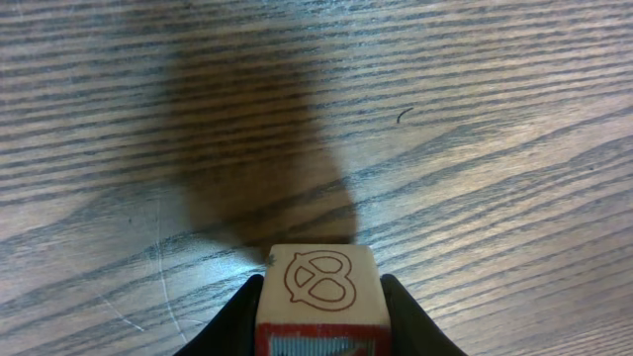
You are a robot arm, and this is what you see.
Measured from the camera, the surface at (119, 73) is 7.7cm away.
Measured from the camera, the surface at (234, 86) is 8.3cm away.
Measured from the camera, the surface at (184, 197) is 9.2cm away.
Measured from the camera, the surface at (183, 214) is 9.4cm away.
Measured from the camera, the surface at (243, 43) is 7.9cm away.
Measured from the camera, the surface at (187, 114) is 8.4cm away.
